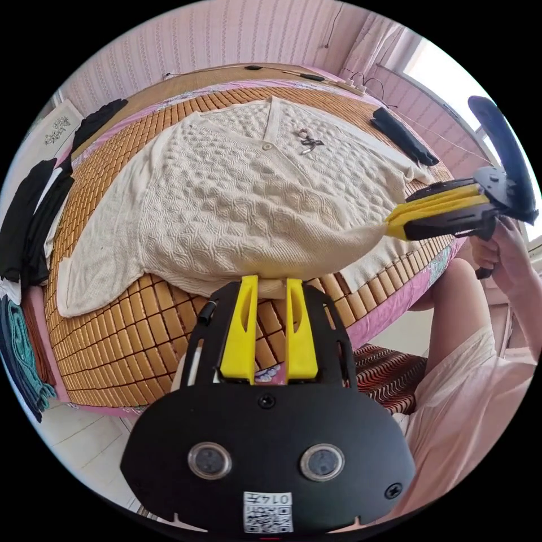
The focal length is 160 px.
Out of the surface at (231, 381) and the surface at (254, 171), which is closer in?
The surface at (231, 381)
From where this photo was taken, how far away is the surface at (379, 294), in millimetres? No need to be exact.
215 mm
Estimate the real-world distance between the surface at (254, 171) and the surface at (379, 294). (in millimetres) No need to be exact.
280 mm
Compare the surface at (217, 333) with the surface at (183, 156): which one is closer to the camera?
The surface at (217, 333)
